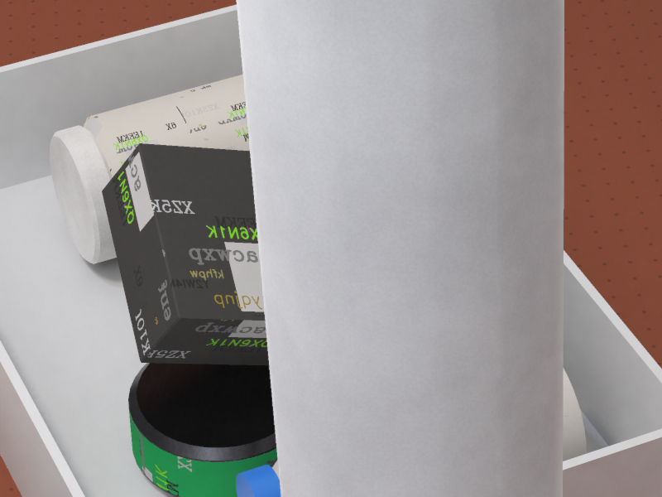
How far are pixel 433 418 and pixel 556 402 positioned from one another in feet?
0.166

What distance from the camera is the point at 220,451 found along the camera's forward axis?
3.951 ft

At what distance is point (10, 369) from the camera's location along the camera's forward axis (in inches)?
46.91

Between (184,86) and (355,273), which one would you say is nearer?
(355,273)

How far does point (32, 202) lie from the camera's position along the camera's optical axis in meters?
1.401

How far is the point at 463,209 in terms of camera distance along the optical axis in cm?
66.2

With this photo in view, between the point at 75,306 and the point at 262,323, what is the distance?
172 mm

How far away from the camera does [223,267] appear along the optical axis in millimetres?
1195

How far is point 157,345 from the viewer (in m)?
1.187

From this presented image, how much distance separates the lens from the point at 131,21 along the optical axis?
1.533 m

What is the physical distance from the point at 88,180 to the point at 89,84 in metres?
0.098

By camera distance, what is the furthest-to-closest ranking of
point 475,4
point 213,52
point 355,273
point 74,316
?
point 213,52 → point 74,316 → point 355,273 → point 475,4

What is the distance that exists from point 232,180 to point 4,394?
0.458 feet

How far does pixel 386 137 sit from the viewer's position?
645 mm

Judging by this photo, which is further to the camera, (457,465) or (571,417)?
(571,417)

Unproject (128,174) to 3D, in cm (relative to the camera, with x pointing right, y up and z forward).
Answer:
(-9.0, 3.3, 121.4)

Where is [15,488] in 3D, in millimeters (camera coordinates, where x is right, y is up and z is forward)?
(-144, -109, 1241)

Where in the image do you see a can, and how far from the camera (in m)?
(201, 426), 1.216 m
